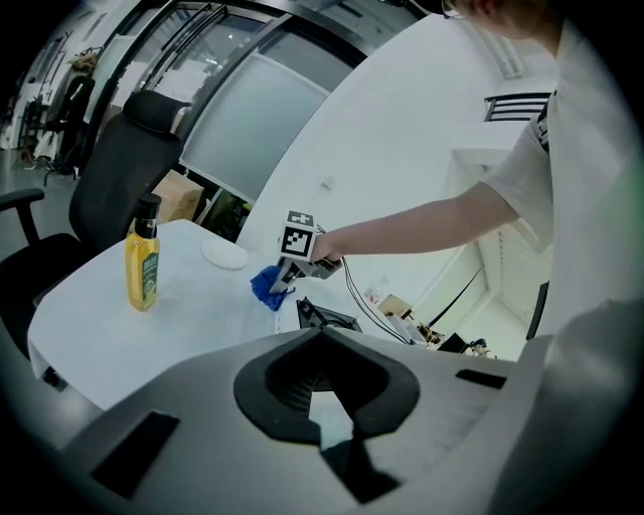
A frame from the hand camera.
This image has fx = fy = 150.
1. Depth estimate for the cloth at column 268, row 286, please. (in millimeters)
352
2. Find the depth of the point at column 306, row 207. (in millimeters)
1100
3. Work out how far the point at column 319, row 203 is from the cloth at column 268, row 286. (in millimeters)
893
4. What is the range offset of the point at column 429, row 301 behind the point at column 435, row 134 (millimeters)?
1302
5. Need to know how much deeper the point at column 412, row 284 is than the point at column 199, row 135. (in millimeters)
792
